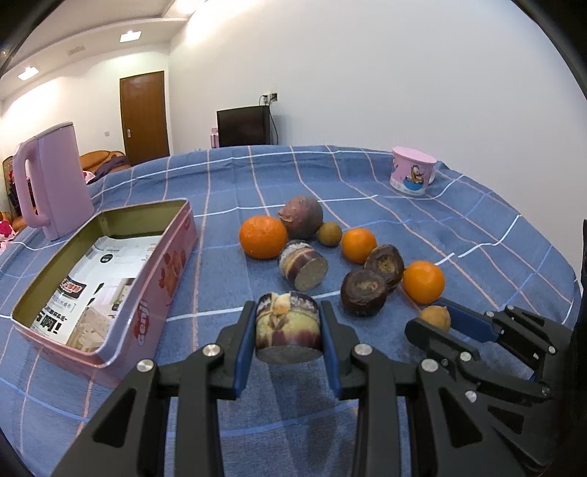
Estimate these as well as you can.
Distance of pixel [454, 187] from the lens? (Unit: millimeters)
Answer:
About 374 millimeters
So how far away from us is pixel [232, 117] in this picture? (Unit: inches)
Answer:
About 65.9 inches
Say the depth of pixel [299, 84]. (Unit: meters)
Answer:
About 1.255 meters
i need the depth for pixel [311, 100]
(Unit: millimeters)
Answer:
About 1254 millimeters
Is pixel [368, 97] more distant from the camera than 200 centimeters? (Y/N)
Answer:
N
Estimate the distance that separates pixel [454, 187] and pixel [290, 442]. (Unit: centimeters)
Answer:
About 52.1 centimeters
